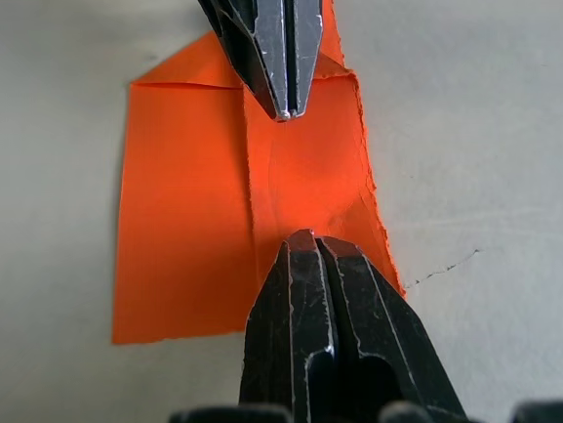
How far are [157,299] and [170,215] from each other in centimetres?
2.3

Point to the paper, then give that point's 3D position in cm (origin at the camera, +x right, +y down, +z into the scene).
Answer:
[182, 221], at (-2.7, 0.3, 10.7)

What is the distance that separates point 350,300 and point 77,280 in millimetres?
69

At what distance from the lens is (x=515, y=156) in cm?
12.7

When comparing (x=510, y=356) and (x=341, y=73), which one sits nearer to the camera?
(x=510, y=356)

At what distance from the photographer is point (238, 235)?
106mm

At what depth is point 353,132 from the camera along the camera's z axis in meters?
0.121

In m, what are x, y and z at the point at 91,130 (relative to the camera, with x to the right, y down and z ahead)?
(-0.055, -0.023, 0.111)

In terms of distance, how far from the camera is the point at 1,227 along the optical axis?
0.322ft

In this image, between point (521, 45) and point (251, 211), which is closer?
point (251, 211)

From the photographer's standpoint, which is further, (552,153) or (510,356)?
(552,153)

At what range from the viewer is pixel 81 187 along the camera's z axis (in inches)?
4.13

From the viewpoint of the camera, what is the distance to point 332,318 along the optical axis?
65mm

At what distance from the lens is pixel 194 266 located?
0.337ft

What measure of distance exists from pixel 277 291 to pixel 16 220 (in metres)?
0.075

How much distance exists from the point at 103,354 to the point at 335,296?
2.33 inches

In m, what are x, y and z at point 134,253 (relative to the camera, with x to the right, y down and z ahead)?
(-0.039, 0.011, 0.103)

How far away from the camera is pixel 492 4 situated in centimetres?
15.6
